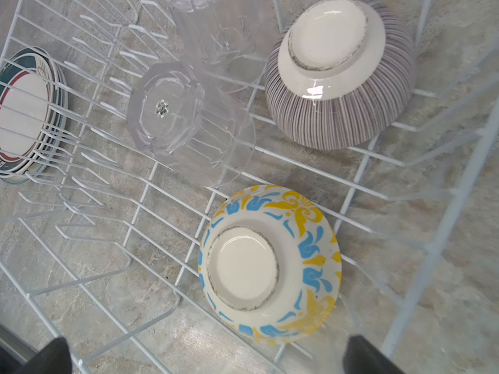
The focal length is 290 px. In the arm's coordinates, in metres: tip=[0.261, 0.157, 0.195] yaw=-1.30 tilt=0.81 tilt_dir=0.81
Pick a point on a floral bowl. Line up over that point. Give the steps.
Floral bowl: at (269, 254)
Spot straight below the gripper: (285, 302)
Error right in the picture ≈ -0.007 m
Error up in the picture ≈ 0.030 m
Picture right, in the arm's axes = (cos(yaw), sin(yaw)) = (cos(-1.30), sin(-1.30)) = (0.267, -0.964)
Picture up, in the arm's axes = (-sin(yaw), cos(yaw)) = (0.964, 0.267)
Move = error right × picture right + error up × picture up = -0.007 × (0.267, -0.964) + 0.030 × (0.964, 0.267) = (0.027, 0.015) m
New position = tip + move = (0.261, 0.157) + (0.027, 0.015) = (0.288, 0.172) m
Length of the move = √(0.027² + 0.015²) = 0.031 m
Lined up before the move (within 0.02 m)? 0.031 ≥ 0.02, so no
